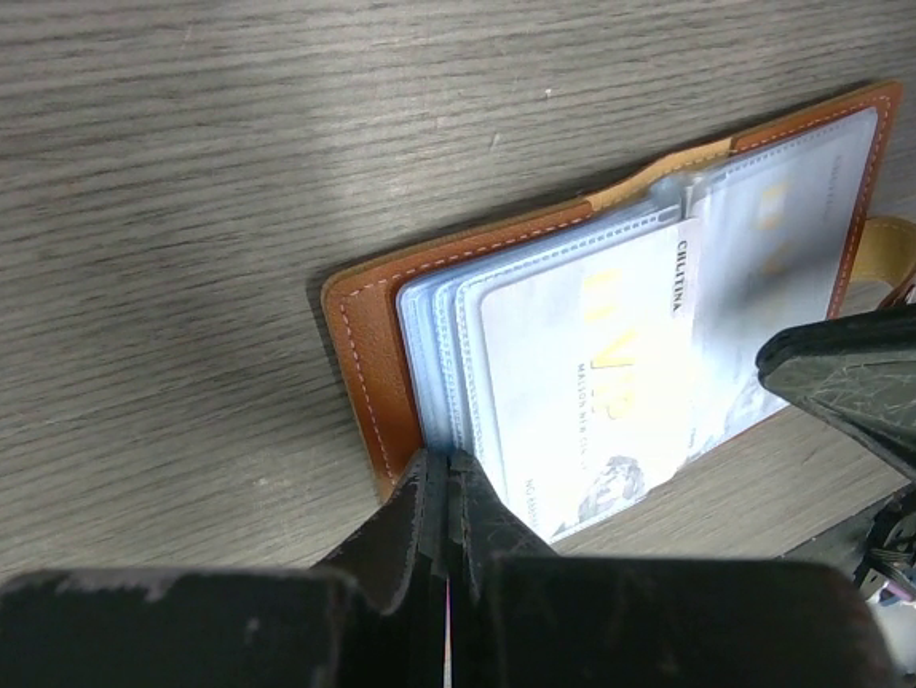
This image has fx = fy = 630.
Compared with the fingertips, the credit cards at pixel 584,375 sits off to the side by 33 mm to the right.
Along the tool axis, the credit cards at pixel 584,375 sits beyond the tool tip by 14 mm.
